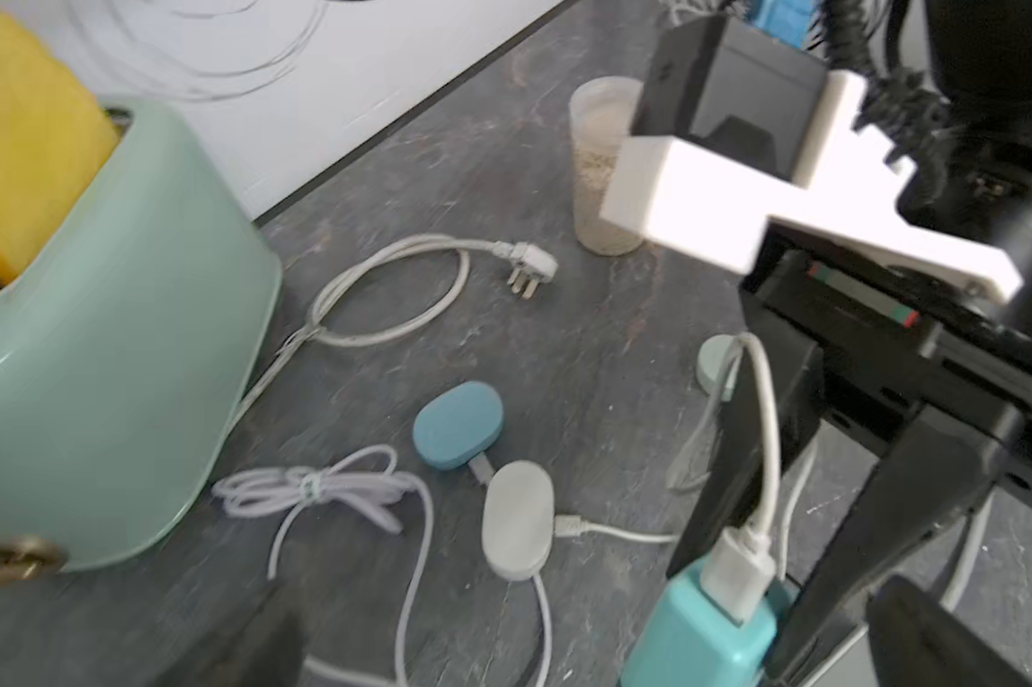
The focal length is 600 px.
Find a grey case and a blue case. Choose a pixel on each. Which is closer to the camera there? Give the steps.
Grey case: pixel (518, 520), depth ≈ 34.9 cm
Blue case: pixel (458, 426), depth ≈ 38.8 cm
Comparison: 34.9 < 38.8
Closer: grey case
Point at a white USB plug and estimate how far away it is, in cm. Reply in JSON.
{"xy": [735, 569], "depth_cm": 15.0}
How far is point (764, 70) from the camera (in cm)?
12.0
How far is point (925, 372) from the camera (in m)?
0.157
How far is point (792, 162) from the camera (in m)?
0.123
